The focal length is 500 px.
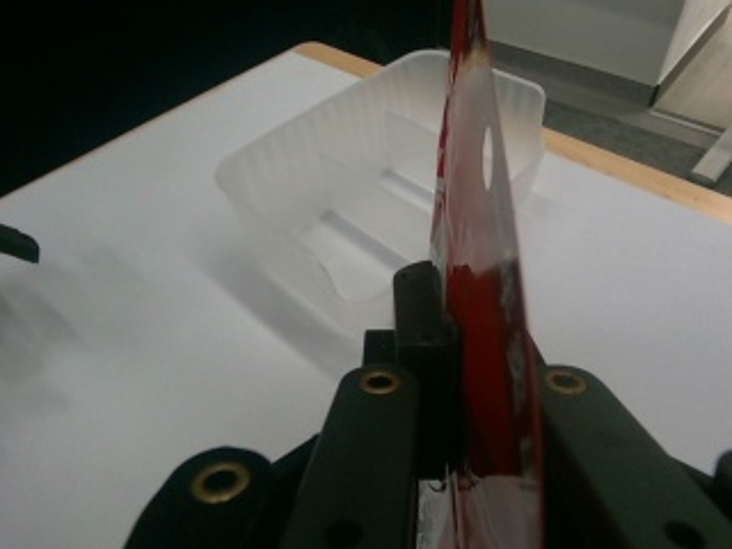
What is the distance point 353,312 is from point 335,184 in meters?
0.14

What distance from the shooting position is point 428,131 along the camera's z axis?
16.02 inches

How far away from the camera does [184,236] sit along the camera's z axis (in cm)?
44.2

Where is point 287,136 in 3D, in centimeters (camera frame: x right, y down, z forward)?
(-5.8, -10.4, 37.7)

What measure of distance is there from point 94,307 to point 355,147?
246 mm

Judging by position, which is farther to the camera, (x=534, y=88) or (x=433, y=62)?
(x=433, y=62)

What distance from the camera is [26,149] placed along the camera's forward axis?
3.288 feet

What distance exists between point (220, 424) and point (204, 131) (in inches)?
13.68

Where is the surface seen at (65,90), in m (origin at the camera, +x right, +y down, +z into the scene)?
(-0.581, -0.358, 0.996)

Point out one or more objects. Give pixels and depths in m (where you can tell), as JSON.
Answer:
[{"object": "tub", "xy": [371, 195], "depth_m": 0.376}, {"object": "packet", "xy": [483, 245]}]

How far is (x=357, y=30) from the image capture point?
1.53 m

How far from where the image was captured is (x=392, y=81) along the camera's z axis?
1.409 ft

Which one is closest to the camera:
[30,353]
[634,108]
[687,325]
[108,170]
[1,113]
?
[687,325]

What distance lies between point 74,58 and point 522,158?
0.94 m

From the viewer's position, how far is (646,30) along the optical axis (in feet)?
4.89

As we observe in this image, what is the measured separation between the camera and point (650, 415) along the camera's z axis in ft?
0.97

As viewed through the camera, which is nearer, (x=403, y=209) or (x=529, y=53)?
(x=403, y=209)

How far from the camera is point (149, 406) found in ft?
1.11
